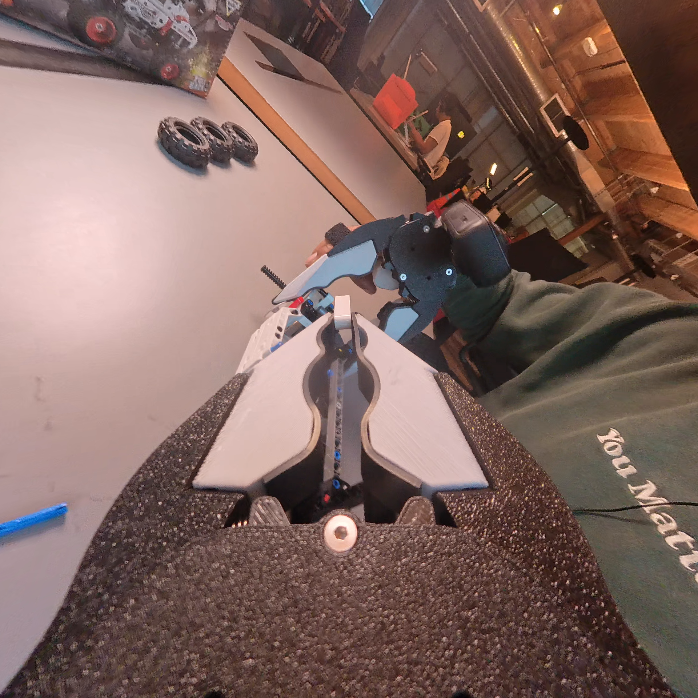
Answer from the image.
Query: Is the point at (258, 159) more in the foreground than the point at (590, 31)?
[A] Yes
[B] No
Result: [A] Yes
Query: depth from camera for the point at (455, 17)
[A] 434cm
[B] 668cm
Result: [A] 434cm
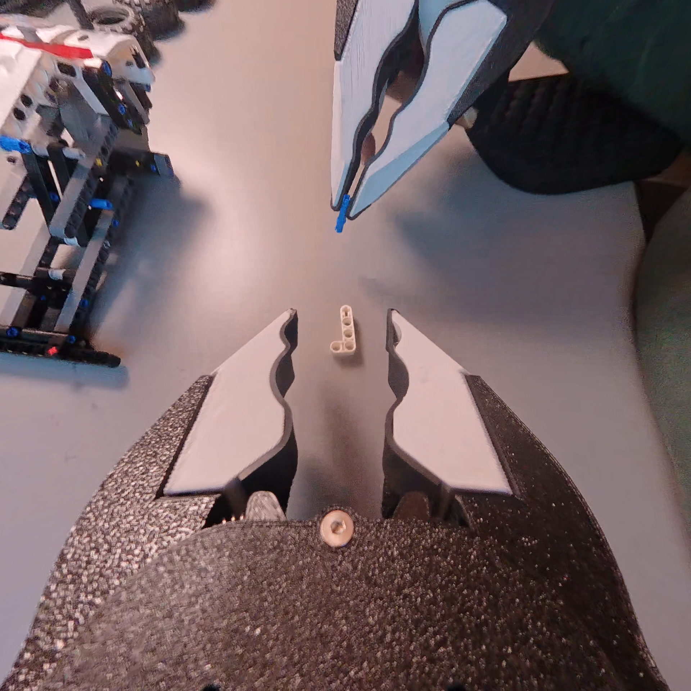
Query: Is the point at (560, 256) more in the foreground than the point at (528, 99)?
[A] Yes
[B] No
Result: [A] Yes
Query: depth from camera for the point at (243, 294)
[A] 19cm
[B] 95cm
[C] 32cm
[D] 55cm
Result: [A] 19cm
